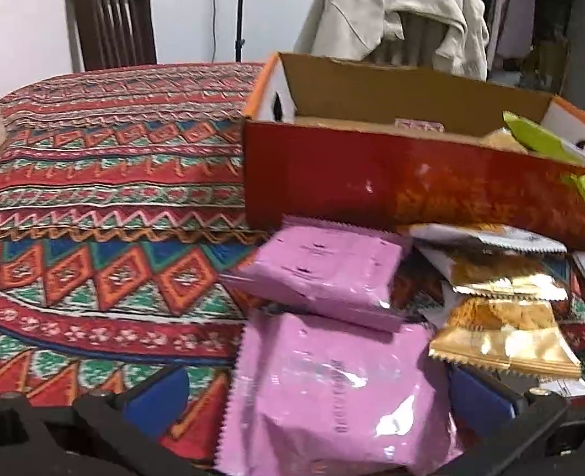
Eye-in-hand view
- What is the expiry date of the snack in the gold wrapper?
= I can't tell that from the photo.
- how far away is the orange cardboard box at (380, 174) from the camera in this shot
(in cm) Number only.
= 22.8
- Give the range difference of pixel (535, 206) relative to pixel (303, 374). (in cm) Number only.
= 9.1
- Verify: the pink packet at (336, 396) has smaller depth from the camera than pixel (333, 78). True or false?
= true
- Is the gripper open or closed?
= Open
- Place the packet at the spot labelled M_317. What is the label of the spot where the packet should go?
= M_317
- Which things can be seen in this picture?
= Pink packets, gold packets, open box, patterned cloth, draped pale fabric, gripper
